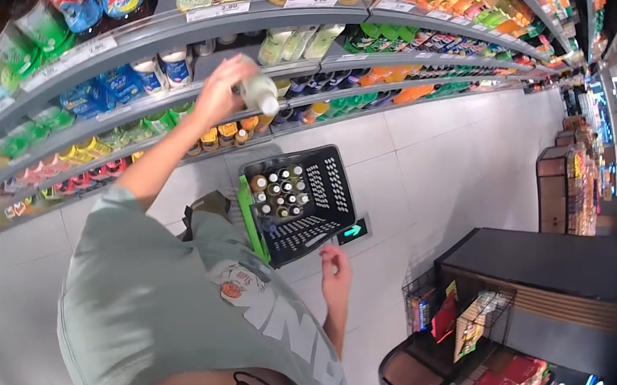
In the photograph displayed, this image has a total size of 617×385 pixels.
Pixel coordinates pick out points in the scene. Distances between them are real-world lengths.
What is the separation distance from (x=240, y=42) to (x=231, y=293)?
62.5cm

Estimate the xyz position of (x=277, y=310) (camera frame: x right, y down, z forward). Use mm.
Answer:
(-39, 163, 316)

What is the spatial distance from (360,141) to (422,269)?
1230 millimetres

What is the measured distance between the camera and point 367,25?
0.561 metres

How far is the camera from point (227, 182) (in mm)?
1402

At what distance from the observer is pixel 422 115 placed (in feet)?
6.239

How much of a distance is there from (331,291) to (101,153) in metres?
0.912

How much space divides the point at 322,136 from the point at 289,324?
53.49 inches

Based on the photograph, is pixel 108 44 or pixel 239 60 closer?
pixel 108 44

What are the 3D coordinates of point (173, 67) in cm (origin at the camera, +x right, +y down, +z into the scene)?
(-27.4, -25.9, 41.3)

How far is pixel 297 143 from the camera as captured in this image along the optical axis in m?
1.530

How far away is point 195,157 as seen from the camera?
1219 mm

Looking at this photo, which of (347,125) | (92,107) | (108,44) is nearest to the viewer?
(108,44)

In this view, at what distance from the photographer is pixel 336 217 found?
1.232 m

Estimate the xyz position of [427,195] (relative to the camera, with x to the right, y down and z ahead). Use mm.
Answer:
(1035, 37, 2010)

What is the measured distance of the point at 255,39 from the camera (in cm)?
59.0

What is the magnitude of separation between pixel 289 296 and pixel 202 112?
345mm

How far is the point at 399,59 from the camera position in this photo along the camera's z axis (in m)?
0.794

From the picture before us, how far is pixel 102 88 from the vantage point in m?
0.368

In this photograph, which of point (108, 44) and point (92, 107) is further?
point (92, 107)

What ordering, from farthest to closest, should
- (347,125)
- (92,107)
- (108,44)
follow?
(347,125)
(92,107)
(108,44)

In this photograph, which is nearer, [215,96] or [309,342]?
[309,342]

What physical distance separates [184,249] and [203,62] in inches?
19.62
